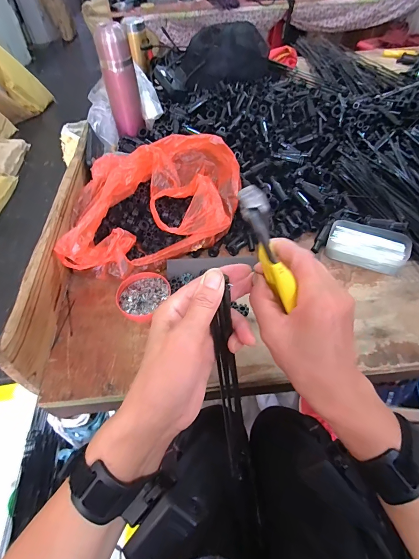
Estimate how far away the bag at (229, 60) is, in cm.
76.6
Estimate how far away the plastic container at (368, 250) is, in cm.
50.2
